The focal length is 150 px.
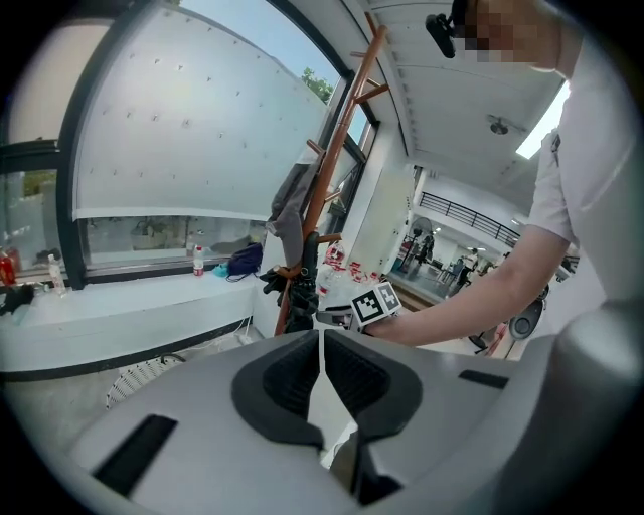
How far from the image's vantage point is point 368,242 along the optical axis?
78.81 inches

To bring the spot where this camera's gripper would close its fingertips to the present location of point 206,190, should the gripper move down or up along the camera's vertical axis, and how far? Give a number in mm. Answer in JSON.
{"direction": "up", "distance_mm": 468}

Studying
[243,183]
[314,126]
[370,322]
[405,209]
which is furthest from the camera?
[405,209]

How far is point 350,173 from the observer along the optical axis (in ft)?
6.51

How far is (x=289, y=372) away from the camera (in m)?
0.07

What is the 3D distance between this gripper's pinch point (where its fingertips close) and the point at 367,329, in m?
0.21

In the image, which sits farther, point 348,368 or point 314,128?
point 314,128

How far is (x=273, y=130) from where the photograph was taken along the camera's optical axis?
0.90 meters

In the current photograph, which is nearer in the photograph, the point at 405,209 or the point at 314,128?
the point at 314,128

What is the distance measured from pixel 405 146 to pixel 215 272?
325.5cm

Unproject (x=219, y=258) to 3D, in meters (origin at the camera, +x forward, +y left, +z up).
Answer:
(1.076, 0.820, -0.018)

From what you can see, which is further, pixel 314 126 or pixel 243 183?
pixel 314 126

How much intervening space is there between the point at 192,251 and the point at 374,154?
2375 mm

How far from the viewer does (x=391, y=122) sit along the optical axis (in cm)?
161.7

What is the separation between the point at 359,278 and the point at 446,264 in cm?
444.2

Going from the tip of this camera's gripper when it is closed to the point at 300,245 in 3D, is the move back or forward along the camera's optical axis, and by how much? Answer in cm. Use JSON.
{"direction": "forward", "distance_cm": 24.3}

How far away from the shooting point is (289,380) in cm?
7.1

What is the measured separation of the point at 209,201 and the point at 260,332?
101.4 centimetres

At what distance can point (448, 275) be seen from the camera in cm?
370.2

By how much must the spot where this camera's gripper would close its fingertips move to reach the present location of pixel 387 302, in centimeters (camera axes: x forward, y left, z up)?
(16.6, -11.9, -3.7)

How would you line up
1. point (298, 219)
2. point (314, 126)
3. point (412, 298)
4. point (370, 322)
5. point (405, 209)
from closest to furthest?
point (370, 322)
point (298, 219)
point (314, 126)
point (405, 209)
point (412, 298)

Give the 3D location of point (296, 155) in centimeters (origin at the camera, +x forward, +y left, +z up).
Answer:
(115.7, 22.8, 86.4)

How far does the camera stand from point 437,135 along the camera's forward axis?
1639mm

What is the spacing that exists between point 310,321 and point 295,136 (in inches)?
53.69

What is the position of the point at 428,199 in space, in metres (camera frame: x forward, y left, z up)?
(4.438, -3.613, 1.932)

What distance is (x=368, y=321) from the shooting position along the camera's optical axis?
273 mm

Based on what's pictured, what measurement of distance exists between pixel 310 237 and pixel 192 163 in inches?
36.33
